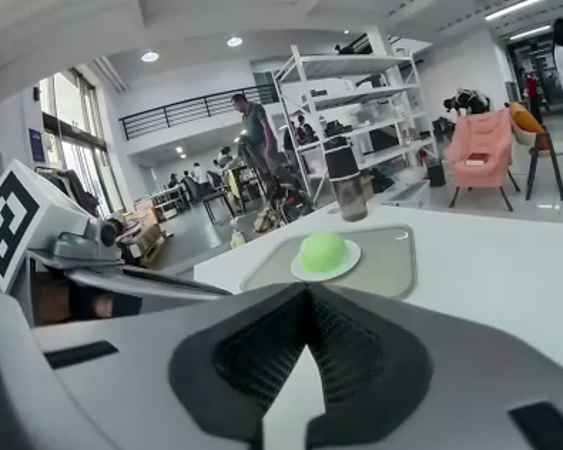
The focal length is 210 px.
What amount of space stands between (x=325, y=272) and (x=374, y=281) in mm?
107

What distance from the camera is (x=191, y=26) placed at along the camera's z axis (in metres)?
1.64

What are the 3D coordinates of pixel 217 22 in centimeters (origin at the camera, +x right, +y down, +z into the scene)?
(-80.2, -216.7, 170.7)

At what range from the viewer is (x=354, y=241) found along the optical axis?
1.679 feet

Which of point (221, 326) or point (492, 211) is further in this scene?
point (492, 211)

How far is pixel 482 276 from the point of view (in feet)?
0.82

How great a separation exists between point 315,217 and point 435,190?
7.975 feet

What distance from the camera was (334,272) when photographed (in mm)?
428

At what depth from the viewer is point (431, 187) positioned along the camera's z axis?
2.44 m

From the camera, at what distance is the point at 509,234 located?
28.0 centimetres

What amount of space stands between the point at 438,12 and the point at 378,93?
2.65 metres

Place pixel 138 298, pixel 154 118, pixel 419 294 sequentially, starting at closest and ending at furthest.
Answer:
pixel 138 298 < pixel 419 294 < pixel 154 118

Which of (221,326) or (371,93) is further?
(371,93)

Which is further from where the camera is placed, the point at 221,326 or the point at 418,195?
the point at 418,195

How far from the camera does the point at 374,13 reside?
7.424ft

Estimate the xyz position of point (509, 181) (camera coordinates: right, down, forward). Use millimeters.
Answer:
(2517, -344, 1599)

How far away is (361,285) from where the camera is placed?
1.187 feet

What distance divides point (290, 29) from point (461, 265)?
3115 mm

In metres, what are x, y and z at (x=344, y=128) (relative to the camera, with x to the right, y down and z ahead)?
(0.629, -0.965, 1.967)

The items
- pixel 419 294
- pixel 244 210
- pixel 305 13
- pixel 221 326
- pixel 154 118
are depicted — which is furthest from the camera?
pixel 154 118

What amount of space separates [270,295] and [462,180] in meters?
2.24

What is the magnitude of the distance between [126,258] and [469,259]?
277.2 centimetres

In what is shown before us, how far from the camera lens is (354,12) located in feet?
7.06
